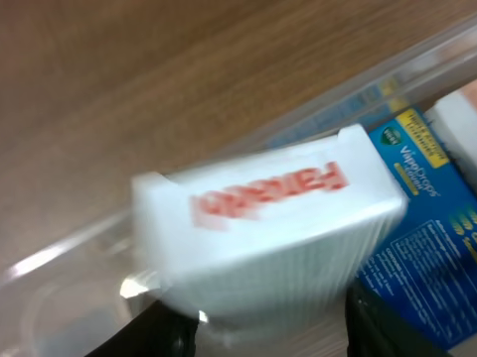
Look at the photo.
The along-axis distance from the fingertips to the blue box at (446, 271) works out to 4.7 cm.
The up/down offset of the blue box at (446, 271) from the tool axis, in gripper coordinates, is 3.4 cm down.
